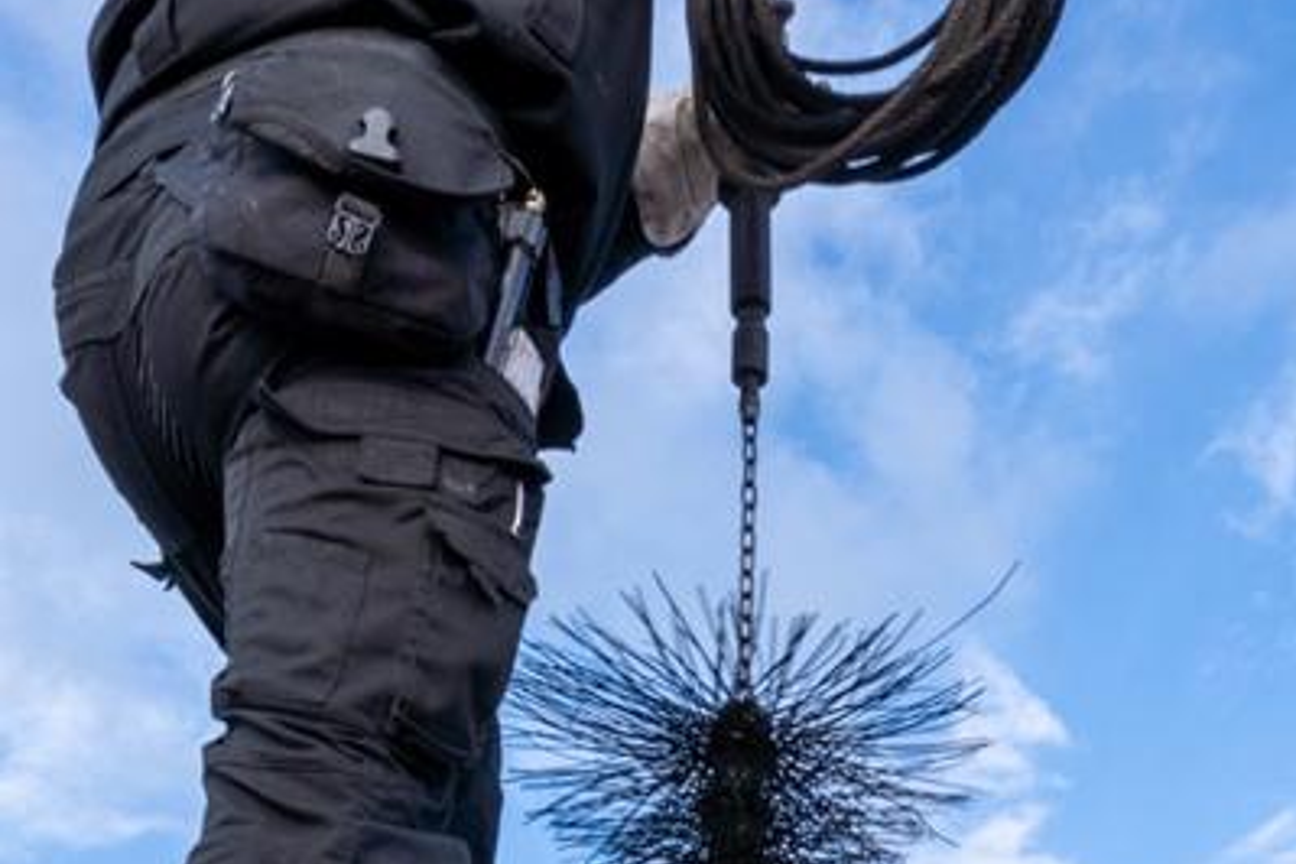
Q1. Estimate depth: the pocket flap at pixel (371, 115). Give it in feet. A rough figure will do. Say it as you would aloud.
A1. Nine feet

